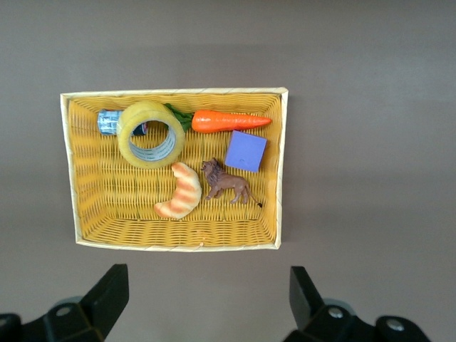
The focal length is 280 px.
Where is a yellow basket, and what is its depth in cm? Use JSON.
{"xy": [115, 194], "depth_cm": 56.2}
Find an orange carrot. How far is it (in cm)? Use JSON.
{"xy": [206, 121], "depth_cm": 49.9}
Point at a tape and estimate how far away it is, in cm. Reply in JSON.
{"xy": [157, 157], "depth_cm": 50.3}
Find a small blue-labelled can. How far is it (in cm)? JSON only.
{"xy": [108, 117], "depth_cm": 48.6}
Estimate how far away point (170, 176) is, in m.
0.554
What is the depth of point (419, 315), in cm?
60.6
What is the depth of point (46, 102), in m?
0.536
